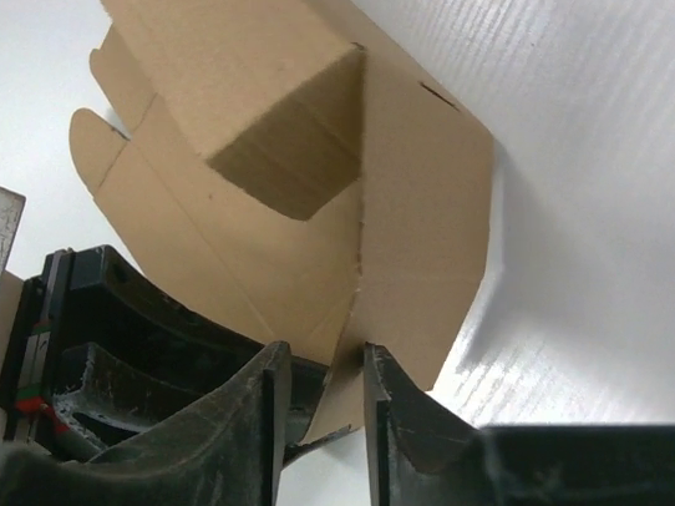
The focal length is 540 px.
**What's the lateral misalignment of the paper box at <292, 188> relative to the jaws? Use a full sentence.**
Compared with the fingertips, the paper box at <292, 188> sits off to the side by 1.1 centimetres to the left.

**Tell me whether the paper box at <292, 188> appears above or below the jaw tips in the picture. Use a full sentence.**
The paper box at <292, 188> appears above the jaw tips in the picture.

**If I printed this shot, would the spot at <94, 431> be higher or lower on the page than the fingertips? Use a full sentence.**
The spot at <94, 431> is lower in the shot.

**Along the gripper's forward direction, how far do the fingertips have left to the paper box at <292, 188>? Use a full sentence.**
The approach depth from the fingertips to the paper box at <292, 188> is about 4.6 centimetres.

